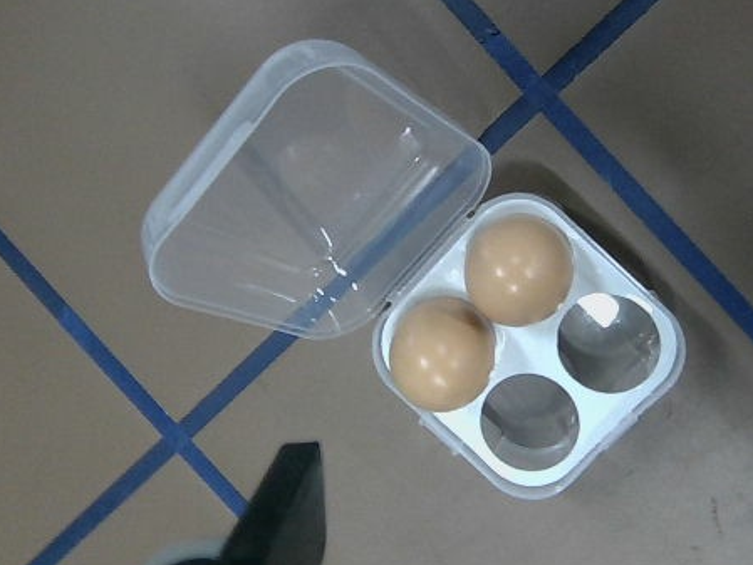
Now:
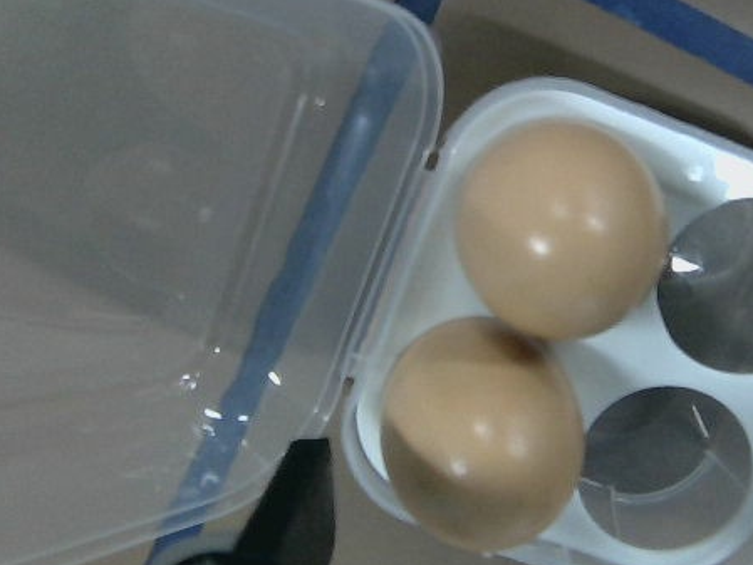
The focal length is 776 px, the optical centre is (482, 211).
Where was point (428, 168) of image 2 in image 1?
[468, 217]
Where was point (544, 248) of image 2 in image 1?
[501, 274]
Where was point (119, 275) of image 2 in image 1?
[295, 207]
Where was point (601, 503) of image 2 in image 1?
[493, 435]
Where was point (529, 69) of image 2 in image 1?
[545, 186]
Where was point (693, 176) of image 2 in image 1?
[596, 273]
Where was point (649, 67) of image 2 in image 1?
[609, 211]
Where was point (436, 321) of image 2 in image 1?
[443, 293]
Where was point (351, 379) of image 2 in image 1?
[390, 303]
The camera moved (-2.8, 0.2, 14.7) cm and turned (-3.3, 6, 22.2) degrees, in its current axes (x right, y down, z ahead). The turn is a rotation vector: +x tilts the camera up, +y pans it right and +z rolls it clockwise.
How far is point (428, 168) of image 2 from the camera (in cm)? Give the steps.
In image 1: (468, 217)
Lens distortion: small
Without the rotation = (468, 217) rotated by (3.3, -6, -22.2) degrees = (383, 194)
Disparity in x = 383 - 428 = -45 px
Pixels from centre = 383 - 482 = -99 px
Depth = (focal length × move right - pixels from centre × move ahead) / disparity = (776 × (-2.8) - (-99) × 14.7) / (-45) = (-2172.8 - (-1455.3)) / (-45) = -717.5 / (-45) = 15.9 cm
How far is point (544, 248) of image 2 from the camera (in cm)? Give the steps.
In image 1: (501, 274)
Lens distortion: small
Without the rotation = (501, 274) rotated by (3.3, -6, -22.2) degrees = (436, 234)
Disparity in x = 436 - 544 = -108 px
Pixels from centre = 436 - 482 = -46 px
Depth = (focal length × move right - pixels from centre × move ahead) / disparity = (776 × (-2.8) - (-46) × 14.7) / (-108) = (-2172.8 - (-676.2)) / (-108) = -1496.6 / (-108) = 13.9 cm
